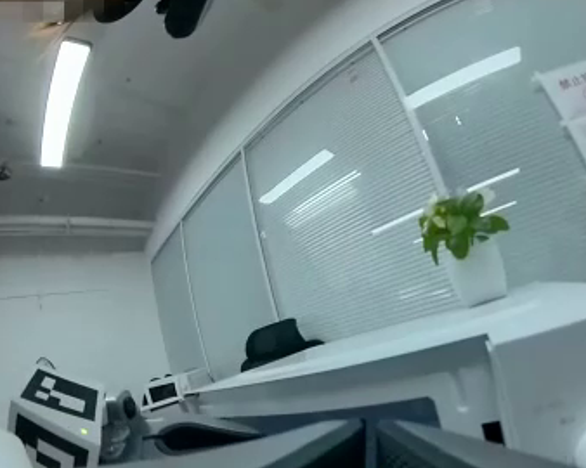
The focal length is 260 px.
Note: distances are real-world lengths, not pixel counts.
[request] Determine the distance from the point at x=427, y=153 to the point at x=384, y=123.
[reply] Looks like 285 mm.
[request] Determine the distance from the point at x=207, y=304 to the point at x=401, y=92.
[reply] Looks like 2000 mm.
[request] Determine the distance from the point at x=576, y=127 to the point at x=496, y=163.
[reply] Looks like 344 mm.
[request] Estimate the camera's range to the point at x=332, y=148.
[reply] 1379 mm from the camera.
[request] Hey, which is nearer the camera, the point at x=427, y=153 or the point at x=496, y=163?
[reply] The point at x=496, y=163 is closer.
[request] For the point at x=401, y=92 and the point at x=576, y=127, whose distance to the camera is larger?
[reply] The point at x=401, y=92 is deeper.
